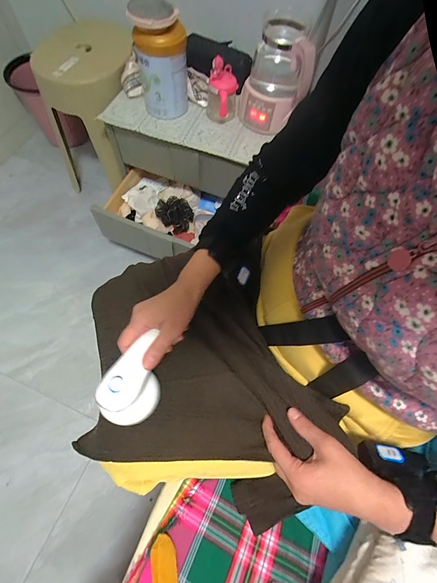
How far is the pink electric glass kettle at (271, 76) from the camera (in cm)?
76.6
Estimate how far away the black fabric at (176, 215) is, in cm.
100.9
